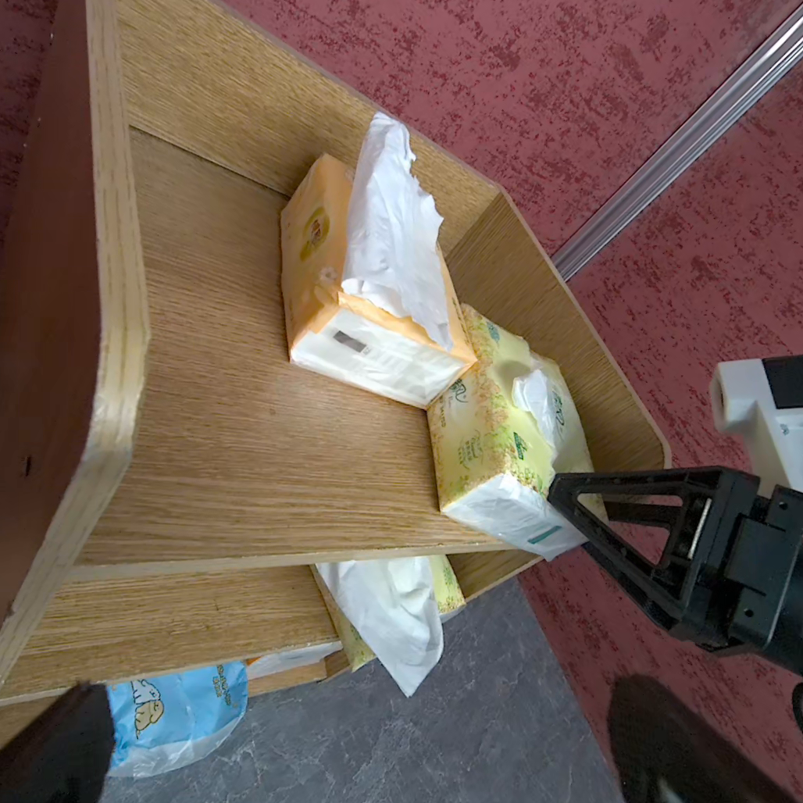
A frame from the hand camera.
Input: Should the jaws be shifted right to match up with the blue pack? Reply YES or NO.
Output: NO
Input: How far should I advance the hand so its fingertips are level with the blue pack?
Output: 18.9cm
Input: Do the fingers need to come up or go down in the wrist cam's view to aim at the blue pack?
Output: down
